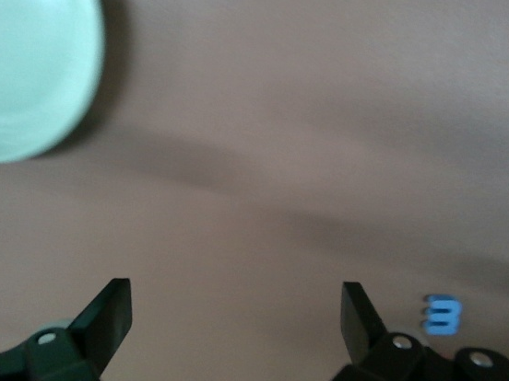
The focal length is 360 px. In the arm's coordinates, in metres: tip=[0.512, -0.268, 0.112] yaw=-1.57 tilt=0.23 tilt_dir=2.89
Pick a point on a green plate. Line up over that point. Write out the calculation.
Green plate: at (31, 17)
Where the gripper would land: (255, 194)
Error right in the image ≈ -0.150 m
Error up in the image ≈ 0.133 m
Image right, in the arm's axes = (cos(yaw), sin(yaw)) = (cos(-1.57), sin(-1.57)) = (0.001, -1.000)
Image up, in the arm's axes = (-sin(yaw), cos(yaw)) = (1.000, 0.001)
Move = error right × image right + error up × image up = -0.150 × (0.001, -1.000) + 0.133 × (1.000, 0.001) = (0.133, 0.150) m
New position = tip + move = (0.512, -0.268) + (0.133, 0.150) = (0.645, -0.118) m
Distance to move = √(0.133² + 0.150²) = 0.200 m
Already lined up (within 0.02 m)? 0.200 ≥ 0.02, so no
